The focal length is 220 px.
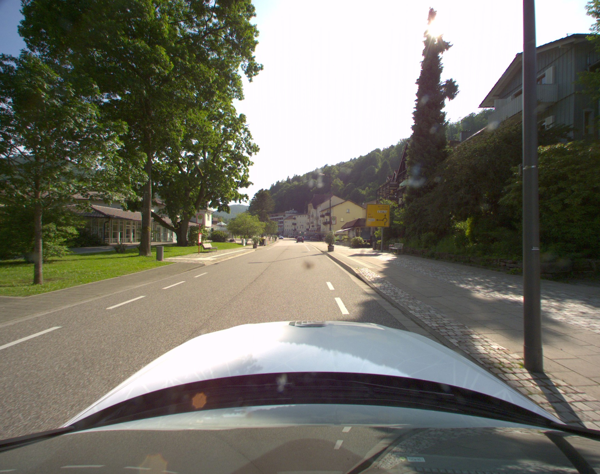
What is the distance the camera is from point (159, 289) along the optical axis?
22.2 ft

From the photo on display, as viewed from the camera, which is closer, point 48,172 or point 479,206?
point 48,172

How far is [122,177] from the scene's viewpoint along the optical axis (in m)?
8.12

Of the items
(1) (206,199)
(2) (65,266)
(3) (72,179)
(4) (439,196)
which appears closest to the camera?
(3) (72,179)

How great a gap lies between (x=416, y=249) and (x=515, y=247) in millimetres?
7127

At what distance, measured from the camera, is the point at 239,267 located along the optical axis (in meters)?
11.8

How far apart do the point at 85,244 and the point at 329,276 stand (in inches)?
1145

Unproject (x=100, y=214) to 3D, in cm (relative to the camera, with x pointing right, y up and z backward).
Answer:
(-2452, 254, -2701)

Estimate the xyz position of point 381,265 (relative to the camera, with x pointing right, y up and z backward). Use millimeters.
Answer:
(3584, -1344, -10370)

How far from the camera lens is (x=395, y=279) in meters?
7.52

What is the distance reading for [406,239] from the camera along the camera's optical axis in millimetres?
20098

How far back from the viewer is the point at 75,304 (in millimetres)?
5384

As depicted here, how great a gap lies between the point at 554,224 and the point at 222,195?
101 feet

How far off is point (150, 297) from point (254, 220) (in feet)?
117

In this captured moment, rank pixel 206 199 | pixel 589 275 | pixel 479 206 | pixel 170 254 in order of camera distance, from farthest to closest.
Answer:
pixel 206 199 → pixel 170 254 → pixel 479 206 → pixel 589 275

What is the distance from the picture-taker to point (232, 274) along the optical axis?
30.7 ft

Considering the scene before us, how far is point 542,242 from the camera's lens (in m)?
9.25

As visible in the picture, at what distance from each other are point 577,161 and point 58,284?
17591 millimetres

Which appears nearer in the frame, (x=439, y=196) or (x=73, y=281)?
(x=73, y=281)

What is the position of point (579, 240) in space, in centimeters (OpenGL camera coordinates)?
(885, -14, -721)

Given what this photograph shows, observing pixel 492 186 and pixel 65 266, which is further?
pixel 492 186

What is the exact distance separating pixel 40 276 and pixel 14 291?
1.97 m

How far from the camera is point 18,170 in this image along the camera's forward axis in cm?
655
